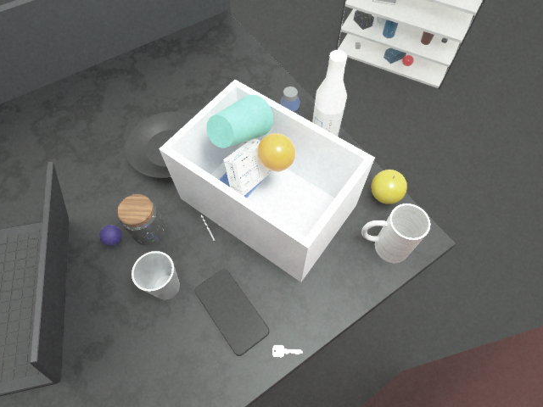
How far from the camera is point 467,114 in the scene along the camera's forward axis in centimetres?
204.7

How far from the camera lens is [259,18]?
242.9cm

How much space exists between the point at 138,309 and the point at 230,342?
0.578 feet

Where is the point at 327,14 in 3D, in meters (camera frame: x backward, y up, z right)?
(-2.445, 1.206, 0.361)

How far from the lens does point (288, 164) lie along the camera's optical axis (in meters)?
0.664

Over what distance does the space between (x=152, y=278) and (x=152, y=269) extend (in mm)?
24

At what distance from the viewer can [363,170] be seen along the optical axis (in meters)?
0.624

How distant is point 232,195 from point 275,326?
24.7 centimetres

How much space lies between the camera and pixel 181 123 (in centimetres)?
87.7

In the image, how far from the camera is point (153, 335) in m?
0.668

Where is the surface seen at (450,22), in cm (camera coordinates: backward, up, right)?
(-192.4, 92.0, 91.2)

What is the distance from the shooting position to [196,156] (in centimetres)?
73.3

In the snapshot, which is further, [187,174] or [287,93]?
[287,93]

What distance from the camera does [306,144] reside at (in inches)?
27.97

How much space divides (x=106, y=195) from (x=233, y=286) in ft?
1.096

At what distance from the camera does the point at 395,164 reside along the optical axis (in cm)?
189.4

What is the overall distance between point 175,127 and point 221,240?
0.301 meters

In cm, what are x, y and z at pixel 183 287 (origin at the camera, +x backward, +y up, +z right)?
(-70.7, -15.4, -16.0)

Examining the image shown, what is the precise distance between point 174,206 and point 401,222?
449 mm
